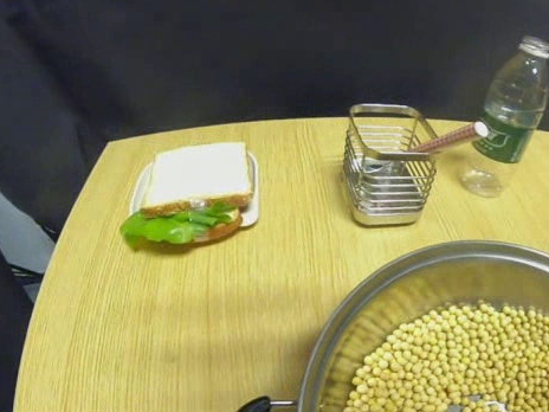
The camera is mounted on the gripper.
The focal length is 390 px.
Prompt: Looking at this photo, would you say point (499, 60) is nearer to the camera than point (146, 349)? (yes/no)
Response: no

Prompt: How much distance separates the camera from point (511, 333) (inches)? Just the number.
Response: 9.9

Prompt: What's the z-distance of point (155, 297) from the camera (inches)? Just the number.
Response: 13.3

